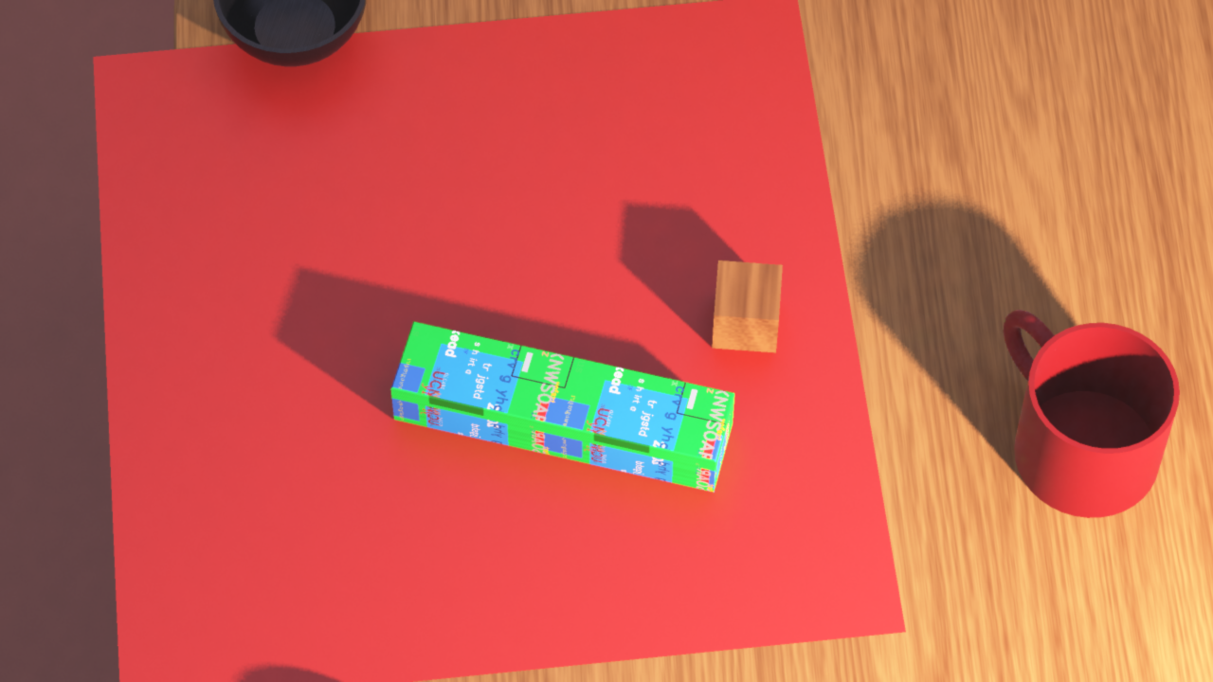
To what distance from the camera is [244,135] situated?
200.6 centimetres

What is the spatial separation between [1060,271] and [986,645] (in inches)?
9.61

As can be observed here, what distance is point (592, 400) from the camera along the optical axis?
187.4 centimetres

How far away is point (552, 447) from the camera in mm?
1889

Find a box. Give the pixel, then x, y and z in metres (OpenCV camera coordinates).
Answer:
(563, 405), at (-0.024, 0.036, 1.872)

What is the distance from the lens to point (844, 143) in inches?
78.88

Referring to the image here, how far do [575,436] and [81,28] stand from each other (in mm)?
1246

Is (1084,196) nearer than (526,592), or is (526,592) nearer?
(526,592)

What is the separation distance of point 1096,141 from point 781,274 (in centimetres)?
22.6

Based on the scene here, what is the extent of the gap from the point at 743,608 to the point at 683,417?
0.362ft

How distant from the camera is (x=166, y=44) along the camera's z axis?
2.98 meters

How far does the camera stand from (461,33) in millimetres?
2043

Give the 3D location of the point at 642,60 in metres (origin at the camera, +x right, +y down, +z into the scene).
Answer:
(0.022, -0.168, 2.033)

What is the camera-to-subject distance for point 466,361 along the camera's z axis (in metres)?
1.89

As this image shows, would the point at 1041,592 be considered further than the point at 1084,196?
No

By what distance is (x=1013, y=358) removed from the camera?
6.243 feet

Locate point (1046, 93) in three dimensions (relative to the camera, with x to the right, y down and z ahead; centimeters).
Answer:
(26.2, -14.8, 202.2)
